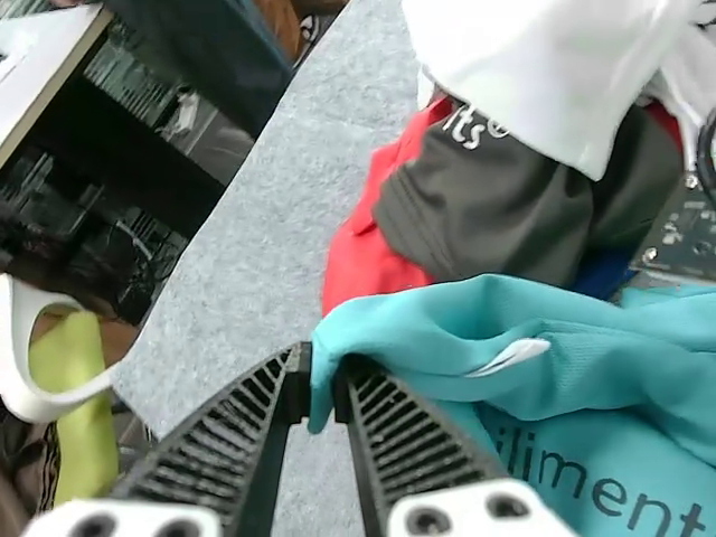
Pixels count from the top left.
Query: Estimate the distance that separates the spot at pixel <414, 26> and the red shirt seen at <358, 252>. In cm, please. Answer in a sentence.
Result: As the crow flies, the spot at pixel <414, 26> to the red shirt seen at <358, 252> is 12.6 cm.
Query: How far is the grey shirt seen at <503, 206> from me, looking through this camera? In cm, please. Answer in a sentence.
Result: From the lens, the grey shirt seen at <503, 206> is about 23.4 cm away.
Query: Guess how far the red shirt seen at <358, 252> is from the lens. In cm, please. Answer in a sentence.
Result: The red shirt seen at <358, 252> is at a depth of 29.9 cm.
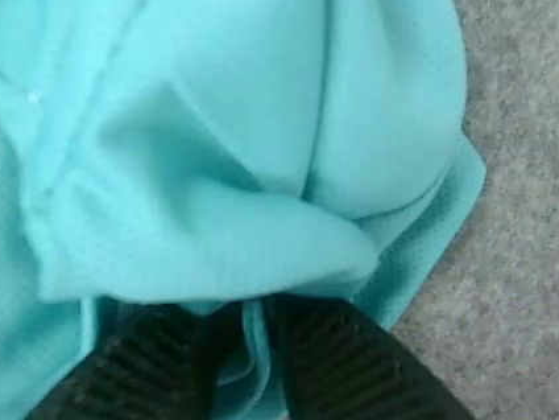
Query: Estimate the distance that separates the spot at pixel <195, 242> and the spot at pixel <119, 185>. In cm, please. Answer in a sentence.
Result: As the crow flies, the spot at pixel <195, 242> to the spot at pixel <119, 185> is 1.5 cm.
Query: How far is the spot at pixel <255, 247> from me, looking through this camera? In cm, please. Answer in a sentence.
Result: From the lens, the spot at pixel <255, 247> is about 9.7 cm away.
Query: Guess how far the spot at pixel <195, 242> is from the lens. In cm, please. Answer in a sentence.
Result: The spot at pixel <195, 242> is at a depth of 9.4 cm.
